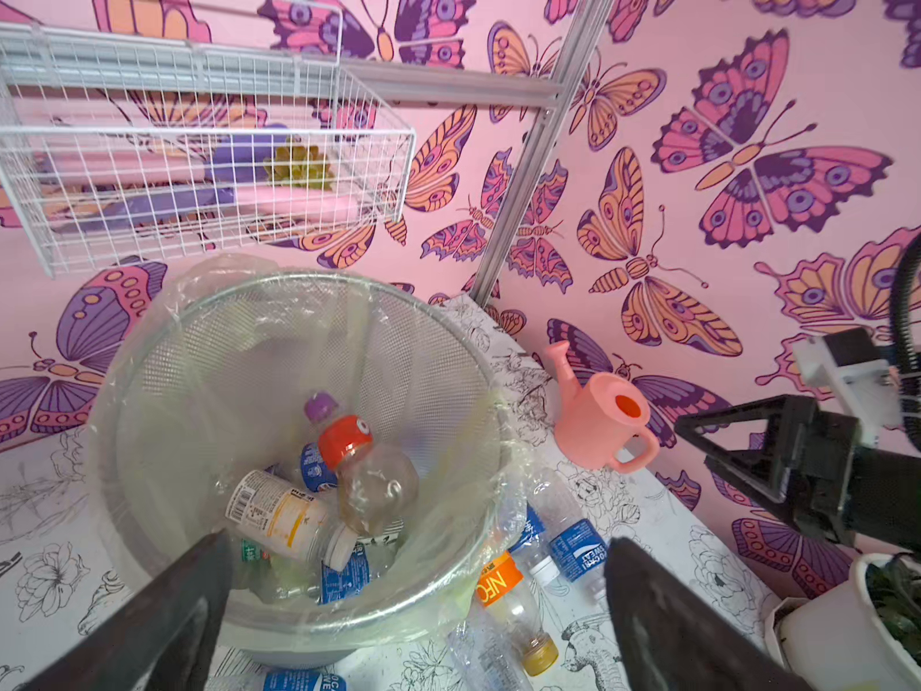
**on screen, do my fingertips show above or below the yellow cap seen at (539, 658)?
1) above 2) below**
1

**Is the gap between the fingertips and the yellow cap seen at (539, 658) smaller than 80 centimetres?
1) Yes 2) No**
1

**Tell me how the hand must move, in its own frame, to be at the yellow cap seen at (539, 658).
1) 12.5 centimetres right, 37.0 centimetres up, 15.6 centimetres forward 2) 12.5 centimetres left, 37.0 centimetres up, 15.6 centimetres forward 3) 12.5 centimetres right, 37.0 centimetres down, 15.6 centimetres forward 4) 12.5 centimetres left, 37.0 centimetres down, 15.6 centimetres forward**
3

